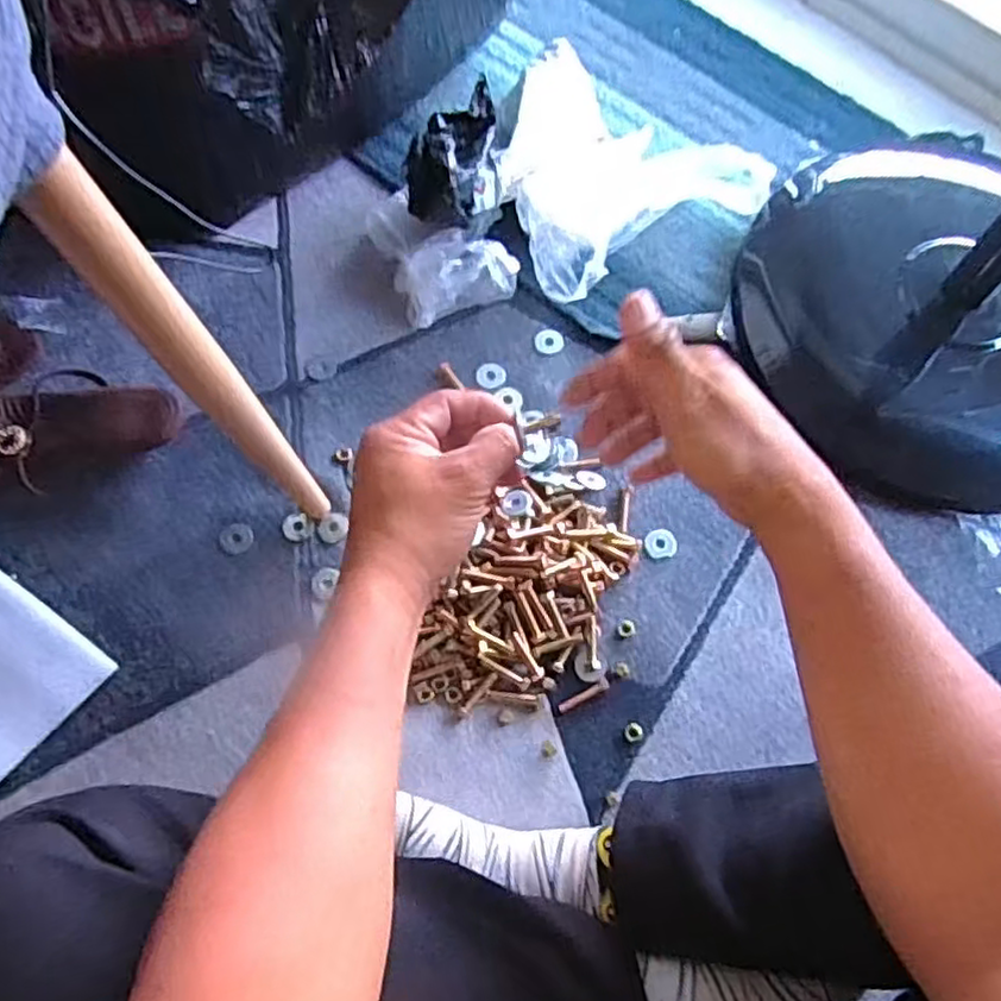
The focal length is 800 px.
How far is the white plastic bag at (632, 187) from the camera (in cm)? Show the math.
Opposite edges: (521, 80), (753, 217)
Actual size ≈ 23.9 cm
Apparent size = √((753 − 521)² + (217 − 80)²) = 269 px
Distance = focal length × actual size / apparent size = 800 × 23.9 / 269 = 71.1 cm
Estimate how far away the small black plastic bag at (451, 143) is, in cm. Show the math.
Opposite edges: (474, 84), (476, 226)
Actual size ≈ 11.7 cm
Apparent size = √((476 − 474)² + (226 − 84)²) = 142 px
Distance = focal length × actual size / apparent size = 800 × 11.7 / 142 = 65.9 cm
